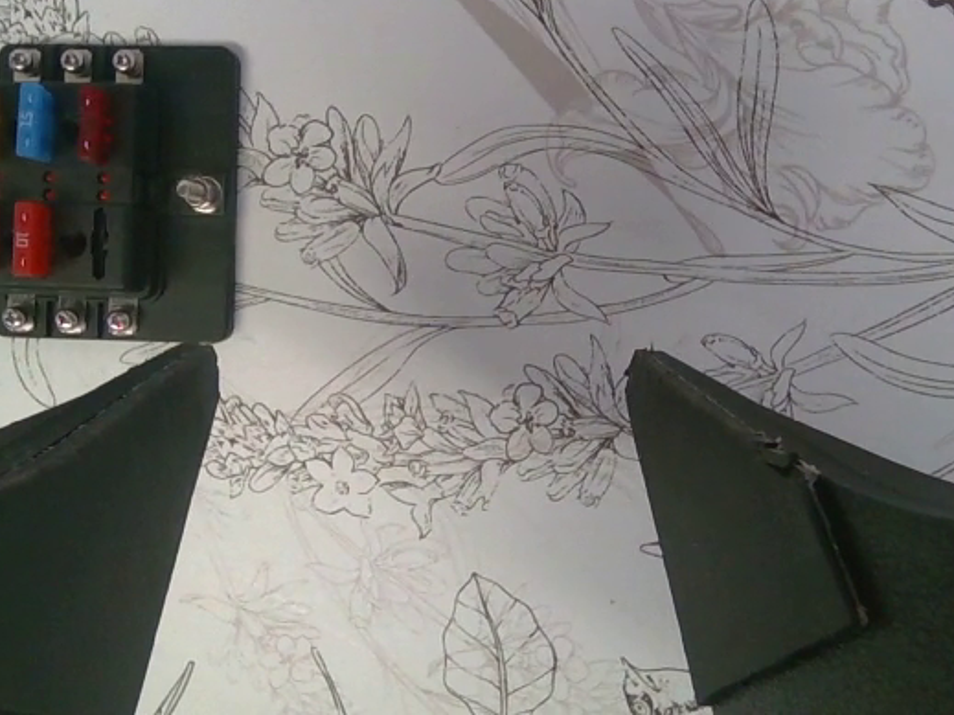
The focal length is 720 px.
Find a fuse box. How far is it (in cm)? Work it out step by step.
Position in the image: (116, 192)
Edge pixels: (95, 338), (100, 45)
Apparent size = sqrt((100 - 95)**2 + (338 - 45)**2) = 293 px
Physical size ~ 8.4 cm
Depth = focal length * physical size / apparent size = 720 * 8.4 / 293 = 20.6 cm
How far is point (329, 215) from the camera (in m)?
0.211
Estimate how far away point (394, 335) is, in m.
0.210
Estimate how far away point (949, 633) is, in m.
0.062
